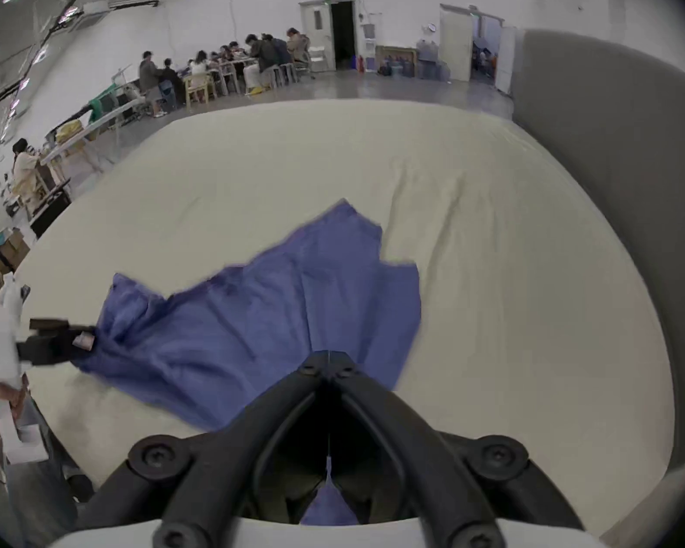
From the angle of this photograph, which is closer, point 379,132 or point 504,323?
point 504,323

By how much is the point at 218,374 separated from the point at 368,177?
46.5 cm

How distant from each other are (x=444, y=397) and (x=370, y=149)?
590 mm

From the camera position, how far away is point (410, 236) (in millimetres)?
392

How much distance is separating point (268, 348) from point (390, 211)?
31.0cm

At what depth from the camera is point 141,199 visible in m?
0.53

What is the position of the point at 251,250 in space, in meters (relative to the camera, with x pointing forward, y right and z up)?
(0.384, -0.149, 0.037)

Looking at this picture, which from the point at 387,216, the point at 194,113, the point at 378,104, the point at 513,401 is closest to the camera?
the point at 513,401

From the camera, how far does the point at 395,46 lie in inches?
163.07

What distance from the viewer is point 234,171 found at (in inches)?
22.07

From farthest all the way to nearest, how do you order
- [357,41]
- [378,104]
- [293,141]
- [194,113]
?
[357,41], [194,113], [378,104], [293,141]

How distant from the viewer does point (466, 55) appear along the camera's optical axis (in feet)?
13.67

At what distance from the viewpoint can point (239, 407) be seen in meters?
0.24

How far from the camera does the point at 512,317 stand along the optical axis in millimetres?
294

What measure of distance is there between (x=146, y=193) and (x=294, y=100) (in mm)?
3571

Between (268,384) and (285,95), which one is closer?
(268,384)

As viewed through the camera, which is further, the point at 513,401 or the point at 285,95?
the point at 285,95

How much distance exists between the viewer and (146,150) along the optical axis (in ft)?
2.71

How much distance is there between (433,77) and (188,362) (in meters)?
6.71

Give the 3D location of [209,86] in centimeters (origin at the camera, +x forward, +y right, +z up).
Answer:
(369.2, -279.1, 394.8)

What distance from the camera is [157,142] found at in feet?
2.89

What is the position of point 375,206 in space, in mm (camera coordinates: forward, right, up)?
(445, 62, 125)

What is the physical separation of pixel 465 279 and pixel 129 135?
6453mm
